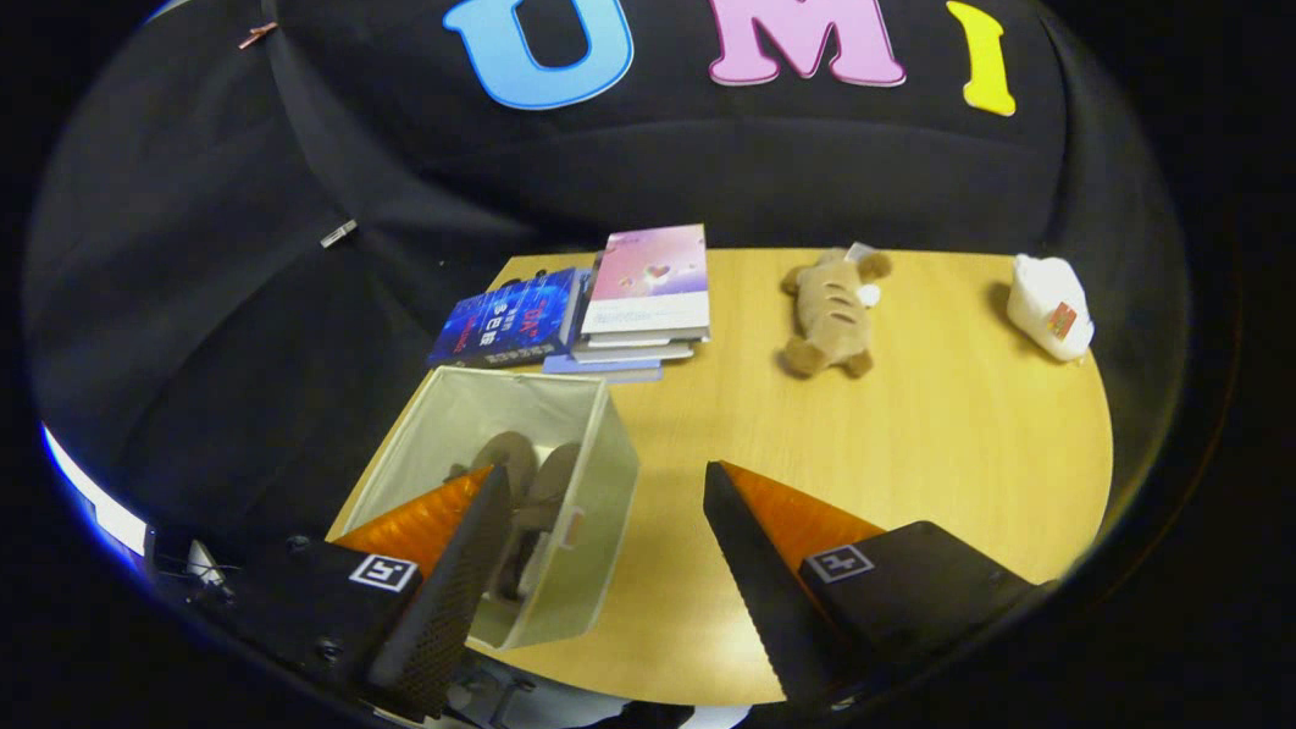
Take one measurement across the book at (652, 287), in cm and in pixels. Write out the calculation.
Physical size ≈ 15.9 cm
Opposite edges: (591, 294), (707, 281)
Apparent size = √((707 - 591)² + (294 - 281)²) = 117 px
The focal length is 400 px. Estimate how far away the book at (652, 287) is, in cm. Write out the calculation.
Depth = focal length × physical size / apparent size = 400 × 15.9 / 117 = 54.4 cm
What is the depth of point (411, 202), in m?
0.868
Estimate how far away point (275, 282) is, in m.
0.676
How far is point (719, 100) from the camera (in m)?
0.547
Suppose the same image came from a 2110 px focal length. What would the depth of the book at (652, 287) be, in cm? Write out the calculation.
Depth = focal length × physical size / apparent size = 2110 × 15.9 / 117 = 286.7 cm
